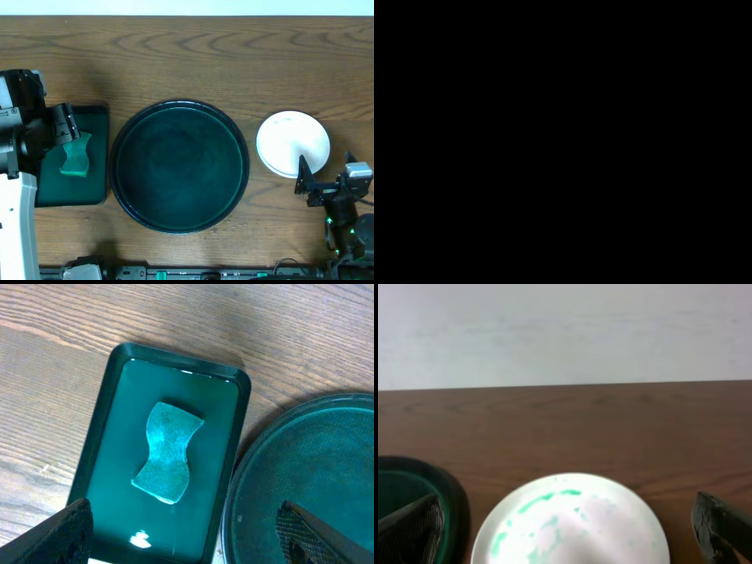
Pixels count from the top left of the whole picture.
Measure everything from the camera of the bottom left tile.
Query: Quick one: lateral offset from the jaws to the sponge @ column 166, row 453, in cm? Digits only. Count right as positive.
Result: -2.3
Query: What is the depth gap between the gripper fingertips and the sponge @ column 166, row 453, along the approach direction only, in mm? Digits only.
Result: 203
